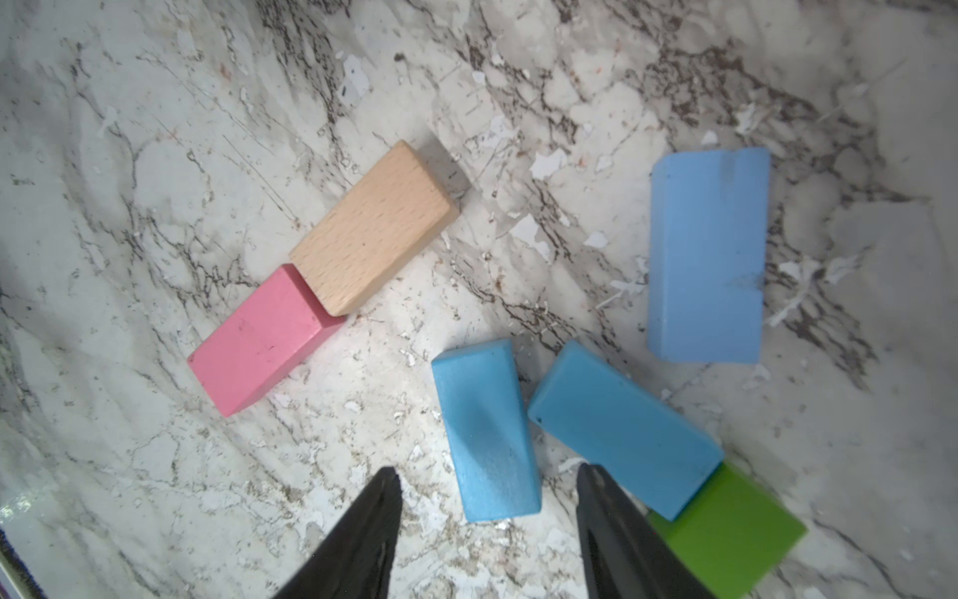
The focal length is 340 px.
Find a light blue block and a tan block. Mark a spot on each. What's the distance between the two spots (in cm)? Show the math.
Light blue block: at (477, 379), depth ≈ 11.9 cm
Tan block: at (397, 208), depth ≈ 11.8 cm
Gap across the image ≈ 6.3 cm
Depth gap = 11.9 − 11.8 = 0.1 cm
Distance = √(gap across the image² + depth gap²) = √(6.3² + 0.1²) = 6.3 cm
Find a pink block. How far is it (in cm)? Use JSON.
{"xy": [277, 327], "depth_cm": 13.0}
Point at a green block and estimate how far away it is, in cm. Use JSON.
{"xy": [733, 533], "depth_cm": 10.8}
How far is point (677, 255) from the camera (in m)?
0.10
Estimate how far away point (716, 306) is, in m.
0.10
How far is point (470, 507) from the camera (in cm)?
12.3
